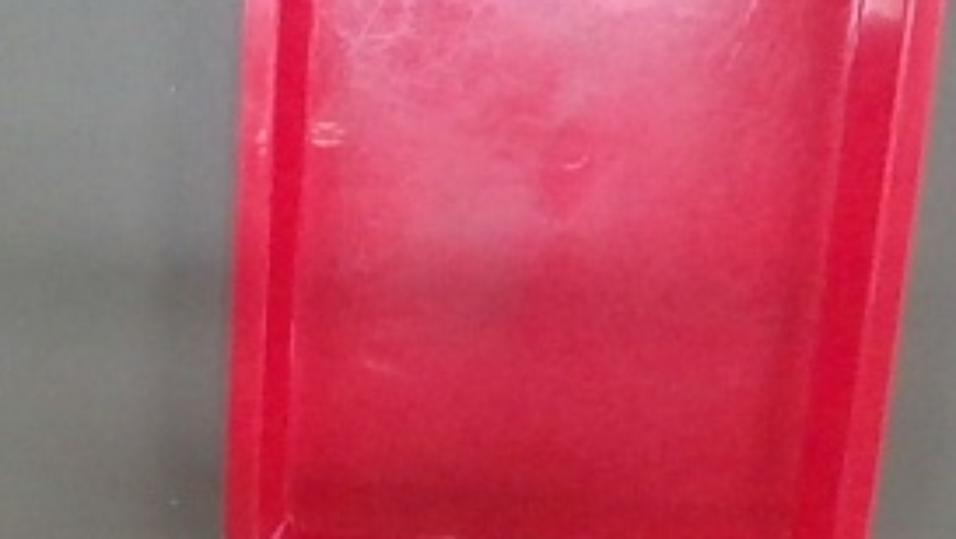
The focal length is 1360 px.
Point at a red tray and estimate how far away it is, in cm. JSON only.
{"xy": [590, 43], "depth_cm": 54.2}
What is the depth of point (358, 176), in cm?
55.6
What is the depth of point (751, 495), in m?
0.578
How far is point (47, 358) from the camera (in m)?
0.579
